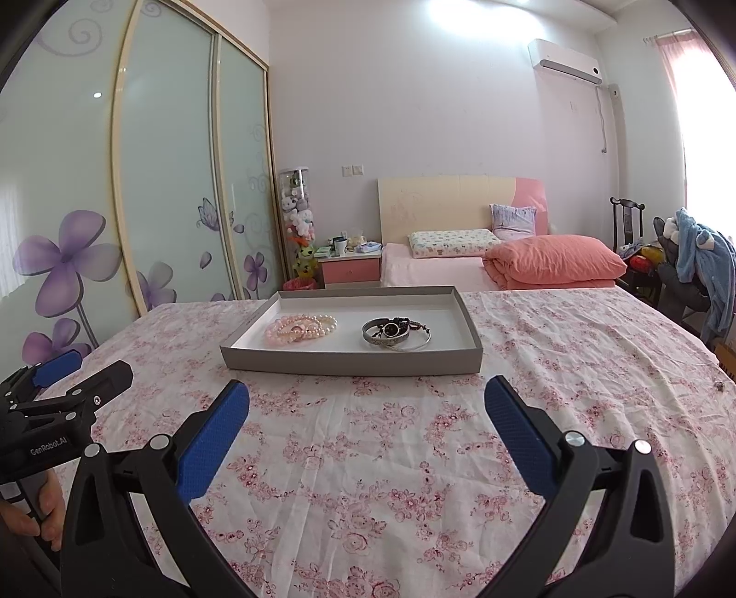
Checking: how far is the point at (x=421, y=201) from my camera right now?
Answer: About 84.7 in.
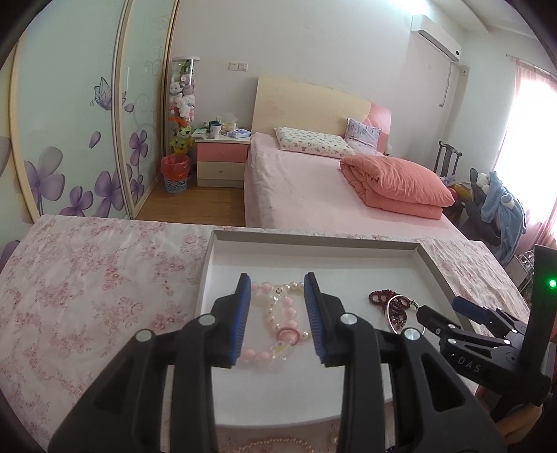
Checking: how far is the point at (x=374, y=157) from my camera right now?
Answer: About 48.2 in.
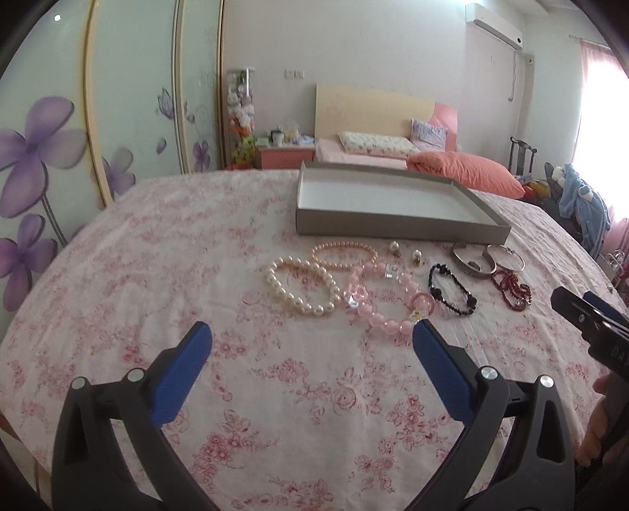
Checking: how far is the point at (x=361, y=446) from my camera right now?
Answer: About 4.3 in.
